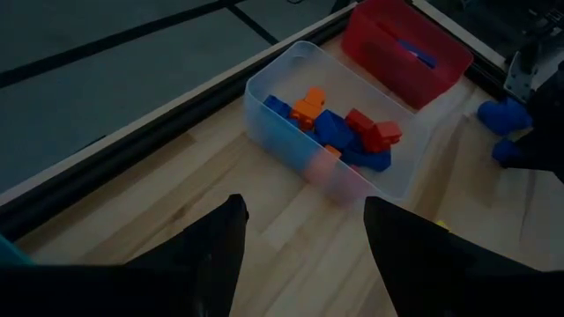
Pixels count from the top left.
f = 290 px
In 3D, how far are the fingertips from the blue block at pixel x=333, y=132? Roughly is fine. Write numbers in words.
Two hundred three millimetres.
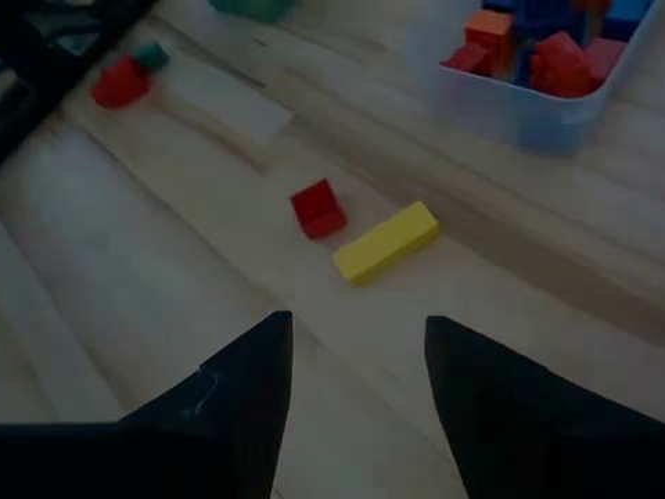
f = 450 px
In 3D, how far are the fingertips from the small red cube at pixel x=473, y=61? Roughly is fine. Write numbers in words.
Two hundred seventy-eight millimetres.
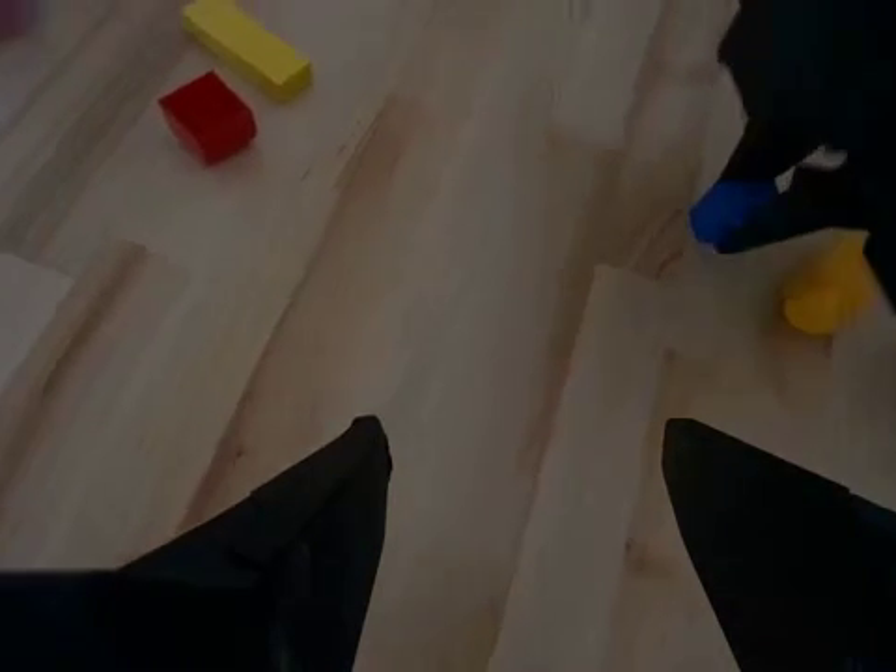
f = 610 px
In 3D, how far are the fingertips from the small blue block? Roughly is fine. Write numbers in words.
Two hundred forty-three millimetres.
